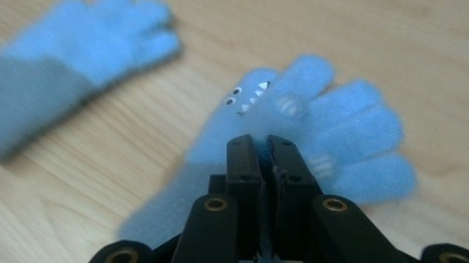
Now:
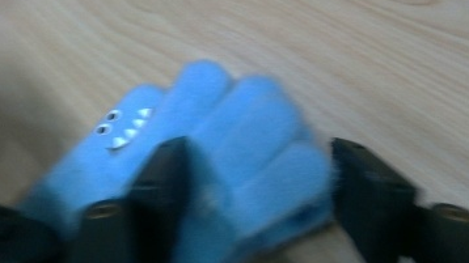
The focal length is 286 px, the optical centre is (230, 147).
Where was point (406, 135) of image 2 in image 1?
[230, 12]
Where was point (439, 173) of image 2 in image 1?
[248, 28]
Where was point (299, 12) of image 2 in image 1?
out of view
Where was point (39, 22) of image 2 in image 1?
out of view
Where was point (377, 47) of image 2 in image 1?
out of view
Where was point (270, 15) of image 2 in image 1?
out of view
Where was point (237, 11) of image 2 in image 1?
out of view
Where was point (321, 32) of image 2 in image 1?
out of view
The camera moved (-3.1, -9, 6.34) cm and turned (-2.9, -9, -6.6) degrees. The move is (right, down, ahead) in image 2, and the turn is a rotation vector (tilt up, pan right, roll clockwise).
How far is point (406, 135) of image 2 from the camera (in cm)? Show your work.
In image 1: (230, 12)
Lens distortion: small
With the camera's turn undone = (230, 12) rotated by (2.9, 9, 6.6) degrees = (293, -5)
Disparity in y = -5 - 135 = -140 px
Pixels from centre = -5 - 147 = -152 px
Depth = (focal length · move down - pixels from centre · move ahead) / disparity = (286 · (-9) - (-152) · 6.34) / (-140) = (-2574 - (-963.68)) / (-140) = -1610.32 / (-140) = 11.5 cm
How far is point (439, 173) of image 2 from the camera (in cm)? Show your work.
In image 1: (248, 28)
Lens distortion: small
With the camera's turn undone = (248, 28) rotated by (2.9, 9, 6.6) degrees = (310, 13)
Disparity in y = 13 - 173 = -160 px
Pixels from centre = 13 - 147 = -134 px
Depth = (focal length · move down - pixels from centre · move ahead) / disparity = (286 · (-9) - (-134) · 6.34) / (-160) = (-2574 - (-849.56)) / (-160) = -1724.44 / (-160) = 10.8 cm
